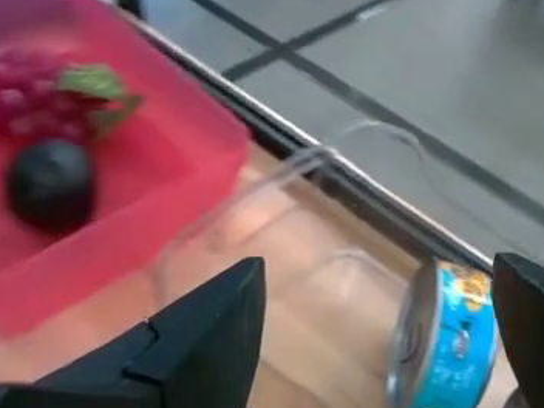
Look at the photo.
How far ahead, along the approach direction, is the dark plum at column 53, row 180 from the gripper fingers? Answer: Along where the gripper points, the separation between its tips and the dark plum at column 53, row 180 is 18.8 centimeters.
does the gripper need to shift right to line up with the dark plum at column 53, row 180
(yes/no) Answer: No
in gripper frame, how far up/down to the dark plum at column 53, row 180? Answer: The gripper's vertical error to the dark plum at column 53, row 180, expressed in its own frame, is 3.9 centimeters down.
